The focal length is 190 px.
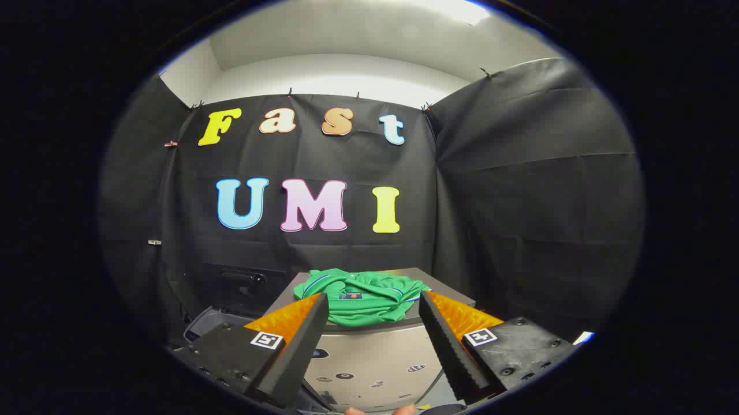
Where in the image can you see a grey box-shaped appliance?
[369,360]

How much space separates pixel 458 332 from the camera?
77 mm

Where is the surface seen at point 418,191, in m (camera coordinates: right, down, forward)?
(0.269, -0.167, 1.123)

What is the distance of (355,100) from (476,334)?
4.816ft

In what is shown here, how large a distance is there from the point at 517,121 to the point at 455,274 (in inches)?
39.09

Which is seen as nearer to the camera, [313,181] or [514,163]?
[514,163]

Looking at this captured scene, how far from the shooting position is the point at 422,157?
1.154 m

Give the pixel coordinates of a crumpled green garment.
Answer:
(360, 296)

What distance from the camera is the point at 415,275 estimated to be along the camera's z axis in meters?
0.535

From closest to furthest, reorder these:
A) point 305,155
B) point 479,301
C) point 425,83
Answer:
1. point 479,301
2. point 305,155
3. point 425,83

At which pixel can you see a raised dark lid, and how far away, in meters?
(239, 285), 0.473 meters

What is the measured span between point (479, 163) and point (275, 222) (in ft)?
3.697

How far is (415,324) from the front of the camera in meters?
0.313

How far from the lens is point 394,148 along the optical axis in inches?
45.15

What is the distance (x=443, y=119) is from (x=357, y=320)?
4.364 ft

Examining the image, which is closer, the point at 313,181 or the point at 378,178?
the point at 313,181

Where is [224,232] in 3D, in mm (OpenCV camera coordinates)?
(-809, 106, 789)

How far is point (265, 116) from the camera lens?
91.1 centimetres

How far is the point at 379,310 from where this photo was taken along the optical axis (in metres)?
0.314

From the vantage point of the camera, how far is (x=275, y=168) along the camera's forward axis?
920mm
